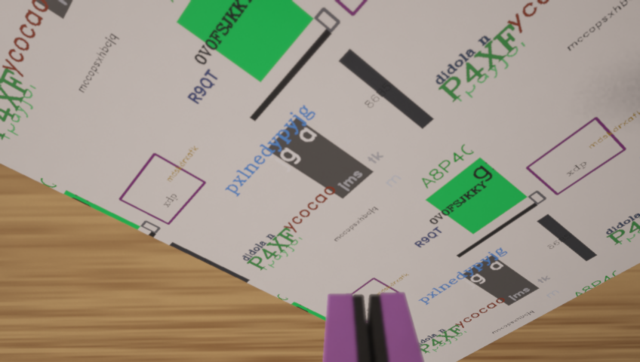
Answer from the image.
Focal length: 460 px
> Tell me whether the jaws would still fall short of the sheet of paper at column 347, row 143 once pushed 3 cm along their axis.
Yes.
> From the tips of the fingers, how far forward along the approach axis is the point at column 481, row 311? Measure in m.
0.074 m.
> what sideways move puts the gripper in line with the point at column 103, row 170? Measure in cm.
Left by 8.8 cm.
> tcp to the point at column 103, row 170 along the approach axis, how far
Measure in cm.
7.4 cm.
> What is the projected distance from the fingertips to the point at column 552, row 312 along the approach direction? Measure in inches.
2.9 in.
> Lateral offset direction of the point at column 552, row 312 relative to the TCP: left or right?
Right.
